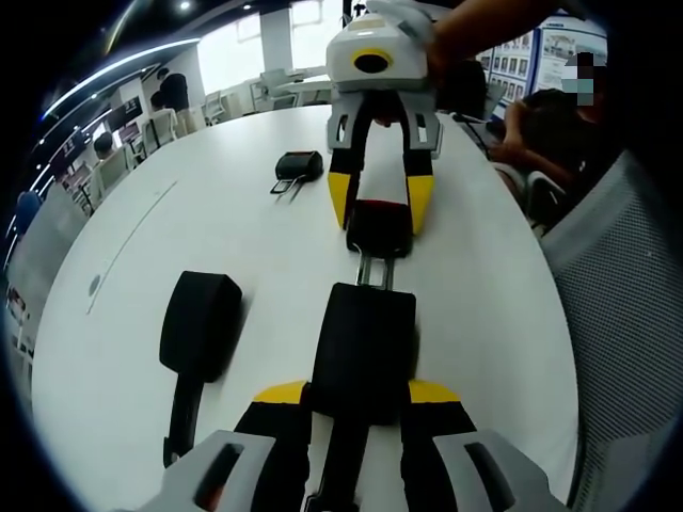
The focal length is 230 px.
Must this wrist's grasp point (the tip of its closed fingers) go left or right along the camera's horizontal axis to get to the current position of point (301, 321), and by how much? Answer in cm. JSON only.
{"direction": "left", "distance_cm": 3.8}

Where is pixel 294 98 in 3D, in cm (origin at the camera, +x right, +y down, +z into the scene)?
(-52.2, -155.5, 152.9)

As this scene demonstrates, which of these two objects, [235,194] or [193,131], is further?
[193,131]

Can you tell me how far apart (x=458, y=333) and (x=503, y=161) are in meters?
0.811

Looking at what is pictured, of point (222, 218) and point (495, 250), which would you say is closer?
point (495, 250)

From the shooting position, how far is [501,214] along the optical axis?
0.214 m

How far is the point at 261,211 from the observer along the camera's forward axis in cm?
22.0

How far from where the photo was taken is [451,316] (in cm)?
14.7

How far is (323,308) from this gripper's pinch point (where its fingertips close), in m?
0.055

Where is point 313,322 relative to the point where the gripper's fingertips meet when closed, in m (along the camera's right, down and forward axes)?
(-0.030, -0.025, 0.032)

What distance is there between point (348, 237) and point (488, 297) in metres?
0.121

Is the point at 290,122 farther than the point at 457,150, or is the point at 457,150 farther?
the point at 290,122

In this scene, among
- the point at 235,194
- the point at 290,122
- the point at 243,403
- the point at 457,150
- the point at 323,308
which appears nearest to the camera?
the point at 243,403

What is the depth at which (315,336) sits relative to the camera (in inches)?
5.57

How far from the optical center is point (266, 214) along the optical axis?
0.709ft

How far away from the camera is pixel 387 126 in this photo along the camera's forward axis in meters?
0.208

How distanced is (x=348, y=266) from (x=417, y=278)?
0.178 feet

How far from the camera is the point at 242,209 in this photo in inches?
8.87

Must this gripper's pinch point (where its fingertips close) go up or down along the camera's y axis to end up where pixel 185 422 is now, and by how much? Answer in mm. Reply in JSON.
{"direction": "down", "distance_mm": 43}

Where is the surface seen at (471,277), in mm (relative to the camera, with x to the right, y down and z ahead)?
(96, 4, 165)

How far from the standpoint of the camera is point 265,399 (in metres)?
0.083

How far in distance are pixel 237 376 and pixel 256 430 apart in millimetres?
75

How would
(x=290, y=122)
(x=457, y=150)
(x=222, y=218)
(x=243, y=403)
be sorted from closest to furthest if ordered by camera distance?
(x=243, y=403), (x=222, y=218), (x=457, y=150), (x=290, y=122)

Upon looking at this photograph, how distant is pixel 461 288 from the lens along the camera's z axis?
6.30 inches

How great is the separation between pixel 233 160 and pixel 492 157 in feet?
2.691

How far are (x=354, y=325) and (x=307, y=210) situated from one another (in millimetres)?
146

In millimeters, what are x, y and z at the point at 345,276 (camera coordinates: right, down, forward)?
(-5, 3, 169)
